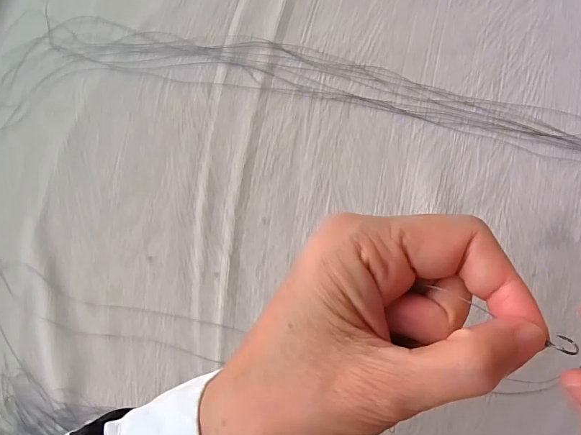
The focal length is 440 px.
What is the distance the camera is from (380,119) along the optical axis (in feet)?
0.777

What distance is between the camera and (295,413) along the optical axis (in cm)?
10.9

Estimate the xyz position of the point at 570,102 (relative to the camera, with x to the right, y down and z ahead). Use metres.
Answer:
(0.156, -0.076, 0.218)

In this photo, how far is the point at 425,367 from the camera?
0.102 m

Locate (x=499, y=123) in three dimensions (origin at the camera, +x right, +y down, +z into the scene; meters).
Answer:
(0.112, -0.056, 0.225)

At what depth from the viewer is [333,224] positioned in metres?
0.128

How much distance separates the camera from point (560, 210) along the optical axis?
0.216 meters

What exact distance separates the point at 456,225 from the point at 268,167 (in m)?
0.143

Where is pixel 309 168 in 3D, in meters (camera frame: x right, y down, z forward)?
(0.010, -0.026, 0.244)

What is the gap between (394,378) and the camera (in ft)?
0.344

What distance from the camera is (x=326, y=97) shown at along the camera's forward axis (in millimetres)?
244

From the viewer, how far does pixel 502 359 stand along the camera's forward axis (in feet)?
0.330

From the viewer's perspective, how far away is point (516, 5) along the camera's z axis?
0.743 feet
